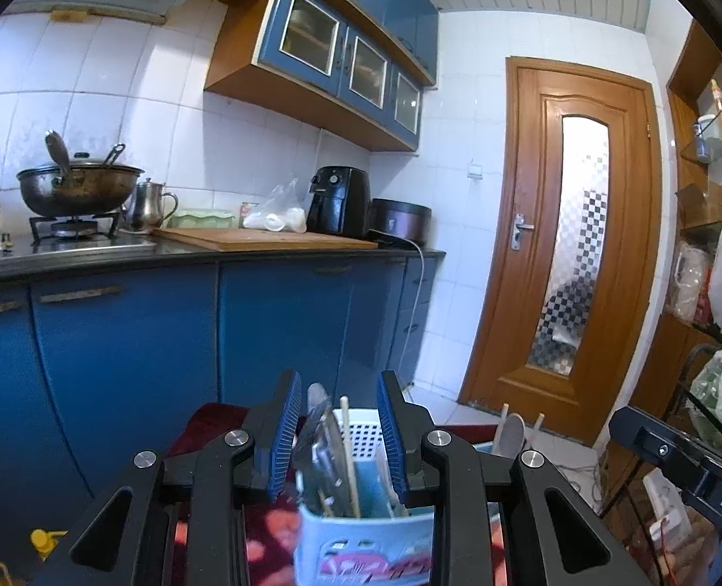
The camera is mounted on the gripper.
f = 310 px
I need to know: is point [218, 157] nearer the camera than point [124, 373] is?
1) No
2) Yes
1
what is distance of point [394, 320] to the camera
1) 51.8 inches
2) 86.6 inches
1
How far apart, point to point, are point [218, 157] and point [273, 63]?
1) 16.4 inches
2) 11.0 inches
3) 37.0 inches
4) 24.6 inches
1
